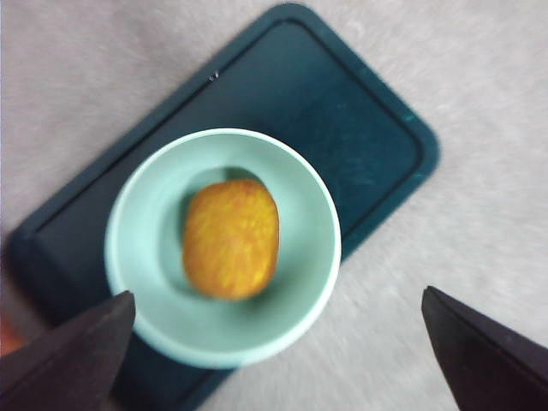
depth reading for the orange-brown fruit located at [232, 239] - 0.22m
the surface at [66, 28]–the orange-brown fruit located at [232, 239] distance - 0.21m
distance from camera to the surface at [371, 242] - 0.27m
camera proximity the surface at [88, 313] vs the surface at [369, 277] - the surface at [88, 313]
